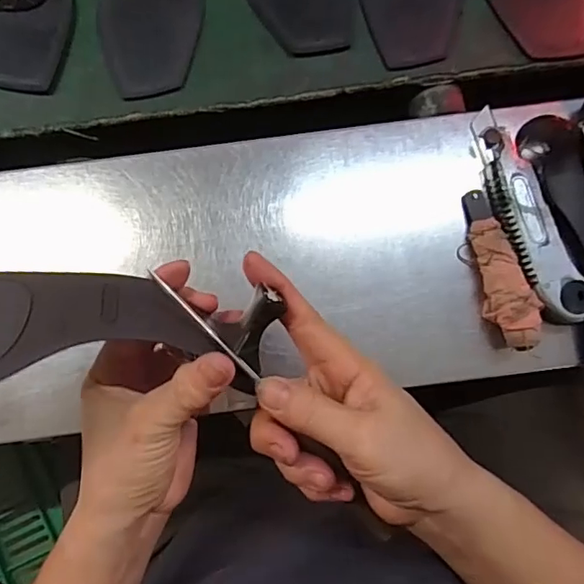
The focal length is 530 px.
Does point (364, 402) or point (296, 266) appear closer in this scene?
point (364, 402)

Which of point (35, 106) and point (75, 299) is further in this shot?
point (35, 106)

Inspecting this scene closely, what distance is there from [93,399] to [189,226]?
6.07 inches

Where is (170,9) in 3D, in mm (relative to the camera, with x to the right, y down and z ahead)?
(-101, -229, 424)

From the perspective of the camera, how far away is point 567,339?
1.311 ft

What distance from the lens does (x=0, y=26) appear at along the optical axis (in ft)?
1.332

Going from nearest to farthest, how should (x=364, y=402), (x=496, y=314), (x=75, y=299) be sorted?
1. (x=75, y=299)
2. (x=364, y=402)
3. (x=496, y=314)

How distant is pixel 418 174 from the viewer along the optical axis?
15.79 inches

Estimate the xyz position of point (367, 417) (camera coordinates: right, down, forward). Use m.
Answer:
(0.035, 0.060, 0.256)

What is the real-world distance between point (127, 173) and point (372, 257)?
0.191 meters

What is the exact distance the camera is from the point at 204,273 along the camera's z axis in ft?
1.247

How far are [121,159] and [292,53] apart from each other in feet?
0.529

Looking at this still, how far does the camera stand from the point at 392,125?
40.5 centimetres

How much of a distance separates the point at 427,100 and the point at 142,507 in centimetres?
36.8

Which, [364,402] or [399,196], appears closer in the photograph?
[364,402]

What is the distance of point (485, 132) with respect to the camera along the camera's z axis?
0.400 meters

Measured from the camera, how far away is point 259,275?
0.280 meters

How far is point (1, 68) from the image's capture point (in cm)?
40.3

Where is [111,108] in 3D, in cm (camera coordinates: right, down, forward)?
(-14.5, -14.6, 41.1)

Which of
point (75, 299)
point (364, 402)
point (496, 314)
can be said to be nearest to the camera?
point (75, 299)

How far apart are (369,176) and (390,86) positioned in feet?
0.292

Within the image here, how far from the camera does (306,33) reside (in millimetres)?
429

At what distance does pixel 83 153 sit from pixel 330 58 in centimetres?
21.2
